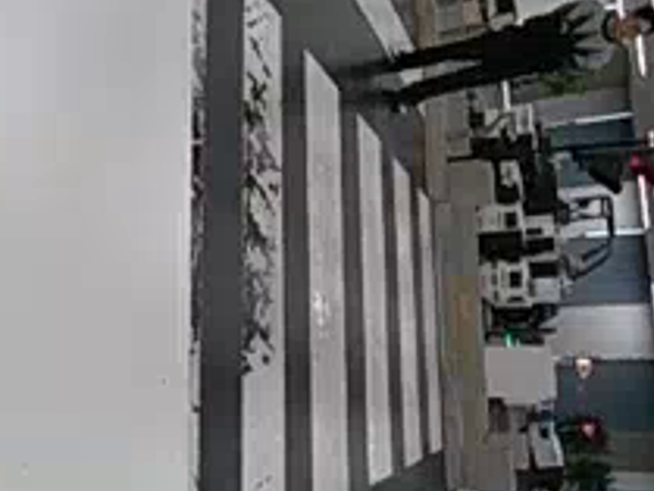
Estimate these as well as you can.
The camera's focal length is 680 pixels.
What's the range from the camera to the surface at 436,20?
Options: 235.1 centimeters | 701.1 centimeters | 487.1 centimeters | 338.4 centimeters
701.1 centimeters
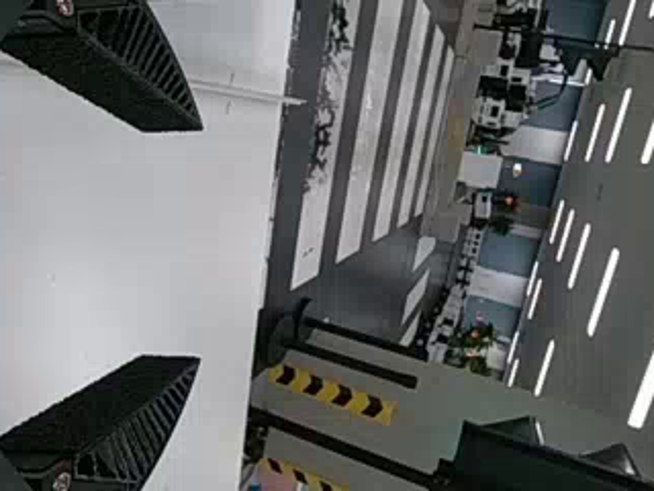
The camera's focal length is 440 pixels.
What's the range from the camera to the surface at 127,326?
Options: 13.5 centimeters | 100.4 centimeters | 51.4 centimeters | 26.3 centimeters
51.4 centimeters
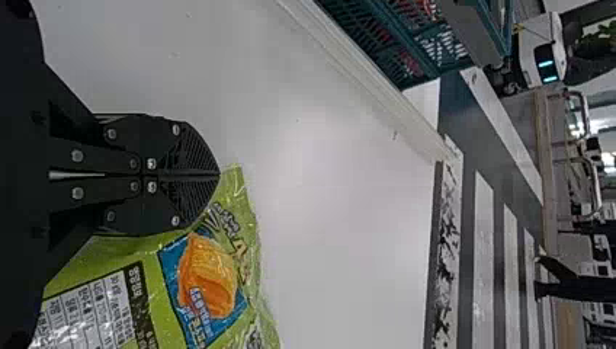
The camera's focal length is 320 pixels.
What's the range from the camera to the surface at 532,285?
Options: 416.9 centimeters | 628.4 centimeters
416.9 centimeters
